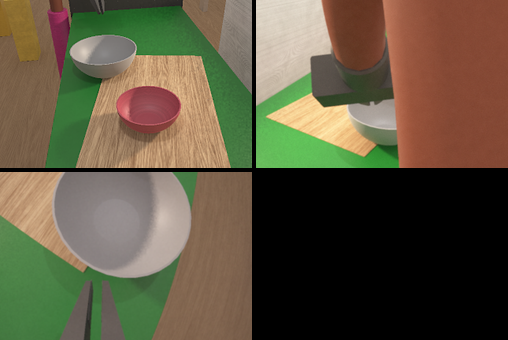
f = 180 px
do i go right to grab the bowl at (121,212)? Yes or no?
yes

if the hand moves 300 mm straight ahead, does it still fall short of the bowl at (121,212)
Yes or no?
no

